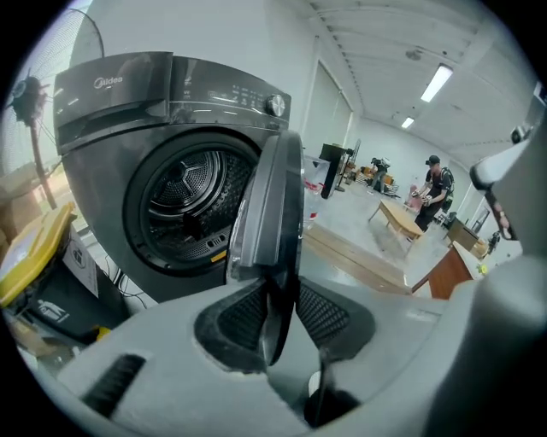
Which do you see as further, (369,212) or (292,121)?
(369,212)

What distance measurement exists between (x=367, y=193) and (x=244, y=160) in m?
4.520

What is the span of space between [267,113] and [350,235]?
179.5 cm

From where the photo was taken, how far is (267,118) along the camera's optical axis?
1.062 ft

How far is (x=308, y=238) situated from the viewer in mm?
1206

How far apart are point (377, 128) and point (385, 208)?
171.12 inches

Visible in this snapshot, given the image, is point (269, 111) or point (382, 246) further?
point (382, 246)

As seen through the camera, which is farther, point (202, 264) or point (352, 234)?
point (352, 234)

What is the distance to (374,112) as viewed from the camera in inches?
123.25

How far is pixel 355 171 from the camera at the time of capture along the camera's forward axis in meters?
4.666

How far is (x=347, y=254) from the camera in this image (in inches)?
43.84

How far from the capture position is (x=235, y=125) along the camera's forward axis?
26.4 cm

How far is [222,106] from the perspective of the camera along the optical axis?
0.708 feet

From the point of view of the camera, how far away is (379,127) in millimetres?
3528

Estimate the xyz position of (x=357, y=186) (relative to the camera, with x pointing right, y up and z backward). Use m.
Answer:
(2.905, 1.072, -4.104)

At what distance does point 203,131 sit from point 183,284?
1.592 ft

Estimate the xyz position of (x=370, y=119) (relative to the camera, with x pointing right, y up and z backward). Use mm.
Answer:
(3631, 3731, -3609)

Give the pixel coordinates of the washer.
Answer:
(120, 145)
